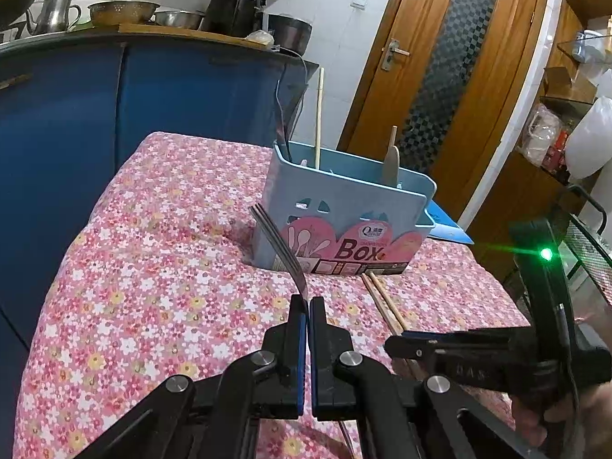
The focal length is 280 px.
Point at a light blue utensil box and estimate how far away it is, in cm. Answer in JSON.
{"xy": [344, 221], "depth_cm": 25.0}
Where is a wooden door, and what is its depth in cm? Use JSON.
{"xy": [448, 89], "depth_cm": 120.7}
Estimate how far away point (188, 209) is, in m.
0.29
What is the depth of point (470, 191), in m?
1.45
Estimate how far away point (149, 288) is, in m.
0.20
